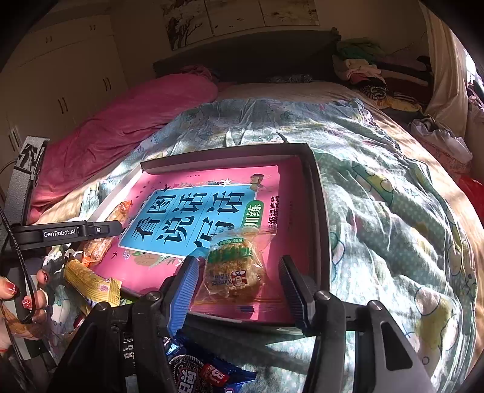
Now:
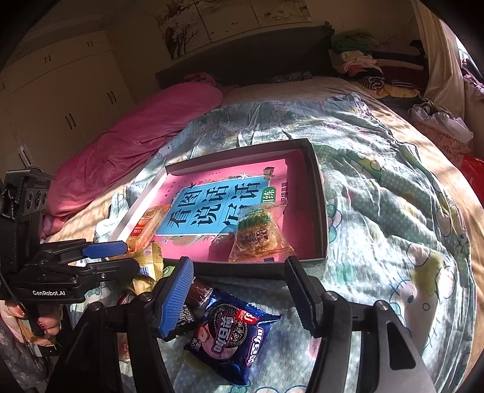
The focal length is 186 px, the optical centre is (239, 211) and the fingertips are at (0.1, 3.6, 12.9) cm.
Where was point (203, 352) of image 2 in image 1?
out of view
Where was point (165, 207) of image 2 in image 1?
[133, 212]
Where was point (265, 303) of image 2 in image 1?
[238, 357]
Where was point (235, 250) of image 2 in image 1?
[203, 289]
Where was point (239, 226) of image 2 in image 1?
[209, 258]
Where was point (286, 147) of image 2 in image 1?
[280, 151]
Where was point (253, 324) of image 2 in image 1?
[220, 387]
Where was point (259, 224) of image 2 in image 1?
[237, 260]
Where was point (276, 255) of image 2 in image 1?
[255, 305]
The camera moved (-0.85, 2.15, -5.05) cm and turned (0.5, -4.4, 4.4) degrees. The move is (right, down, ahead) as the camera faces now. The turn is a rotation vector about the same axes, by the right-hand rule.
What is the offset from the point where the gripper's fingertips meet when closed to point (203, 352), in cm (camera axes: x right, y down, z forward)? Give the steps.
In image 1: out of view, so can't triangulate
Depth ≈ 11.8 cm
Right of the camera ≈ -3.0 cm
Down from the camera ≈ 11.6 cm
Offset = (right, down, depth) - fingertips = (-3.0, 11.6, 11.8) - (0.1, 3.6, 12.9) = (-3.1, 8.0, -1.1) cm
Between the fingers? no
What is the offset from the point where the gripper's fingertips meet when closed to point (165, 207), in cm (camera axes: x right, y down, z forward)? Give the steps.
In image 1: (133, 212)
Lens distortion: too large to triangulate
Depth ≈ 27.8 cm
Right of the camera ≈ -11.8 cm
Down from the camera ≈ -0.6 cm
Offset = (right, down, depth) - fingertips = (-11.8, -0.6, 27.8) - (0.1, 3.6, 12.9) = (-11.9, -4.2, 14.9) cm
Between the fingers? no
